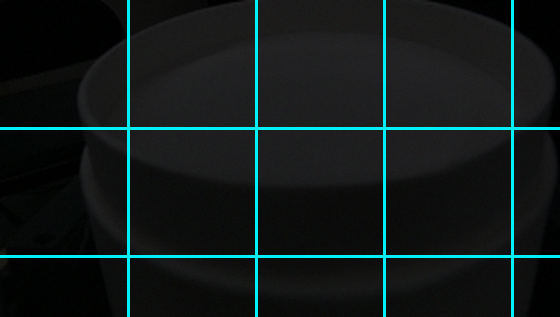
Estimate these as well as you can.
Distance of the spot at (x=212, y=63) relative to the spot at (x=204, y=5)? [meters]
1.702 m

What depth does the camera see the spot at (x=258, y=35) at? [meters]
0.112 m

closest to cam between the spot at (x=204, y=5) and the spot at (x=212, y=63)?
the spot at (x=212, y=63)

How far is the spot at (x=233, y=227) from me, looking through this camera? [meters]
0.049 m

